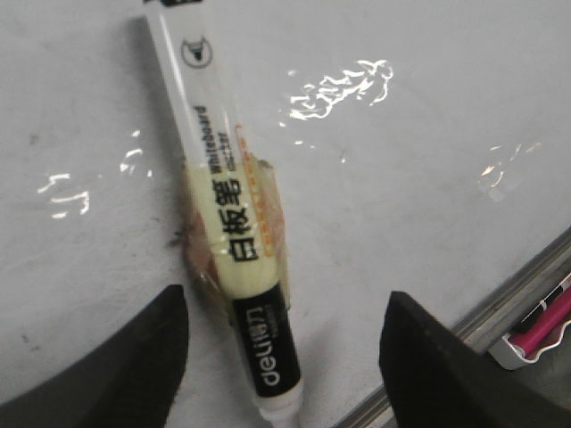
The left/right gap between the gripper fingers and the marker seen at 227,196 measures 1.3 cm left.
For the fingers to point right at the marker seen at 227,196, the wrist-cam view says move up.
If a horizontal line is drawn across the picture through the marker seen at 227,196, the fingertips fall below it.
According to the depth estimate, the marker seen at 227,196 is 10.2 cm from the camera.
